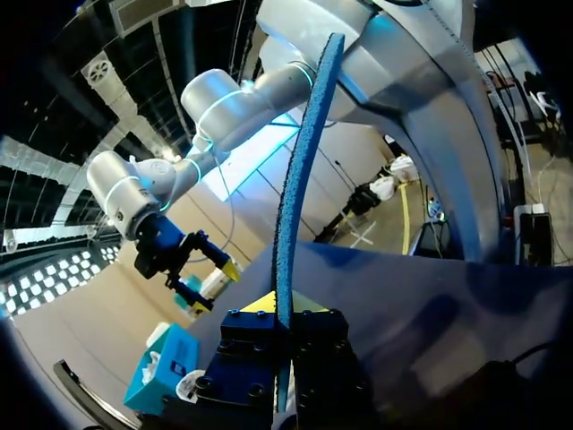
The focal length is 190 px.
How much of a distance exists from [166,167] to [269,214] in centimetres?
186.9

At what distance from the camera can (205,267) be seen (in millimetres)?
2286

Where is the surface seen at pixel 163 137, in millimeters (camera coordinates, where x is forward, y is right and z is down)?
(4197, -3455, -2321)

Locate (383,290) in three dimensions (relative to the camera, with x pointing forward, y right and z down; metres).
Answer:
(0.296, 0.181, 0.131)

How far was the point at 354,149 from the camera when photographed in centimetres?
241.1

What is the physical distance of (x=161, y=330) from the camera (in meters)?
1.577

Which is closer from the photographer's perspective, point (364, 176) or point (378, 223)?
point (378, 223)

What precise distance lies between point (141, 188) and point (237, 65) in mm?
5372

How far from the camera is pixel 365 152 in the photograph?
96.41 inches

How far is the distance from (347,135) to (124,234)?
2.704 meters

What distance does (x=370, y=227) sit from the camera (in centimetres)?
188.1

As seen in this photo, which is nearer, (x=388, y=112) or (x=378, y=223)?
(x=388, y=112)

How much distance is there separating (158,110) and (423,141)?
5341 mm

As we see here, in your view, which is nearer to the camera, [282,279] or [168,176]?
[282,279]

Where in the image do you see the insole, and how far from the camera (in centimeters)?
[300,169], 6.9 centimeters

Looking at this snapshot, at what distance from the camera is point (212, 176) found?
1773 millimetres

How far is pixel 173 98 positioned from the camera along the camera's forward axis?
11.064 ft

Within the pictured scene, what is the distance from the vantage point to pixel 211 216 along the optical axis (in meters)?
2.164
